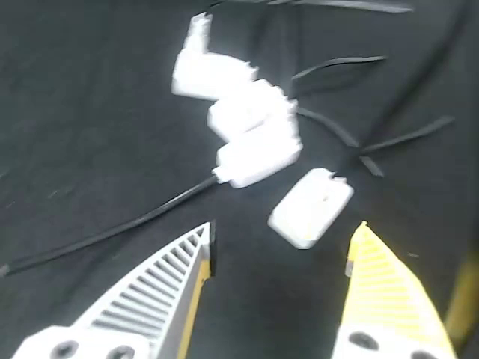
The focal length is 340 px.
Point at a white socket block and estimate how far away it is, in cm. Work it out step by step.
Pixel: (310, 207)
Opposite edges: (284, 239), (335, 176)
Size in the image = √((335 - 284)² + (239 - 176)²) = 81 px
Physical size ≈ 5.3 cm
Distance = focal length × physical size / size in the image = 340 × 5.3 / 81 = 22.2 cm
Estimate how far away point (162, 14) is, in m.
0.309
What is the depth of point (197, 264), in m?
0.105
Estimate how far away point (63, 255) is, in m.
0.199
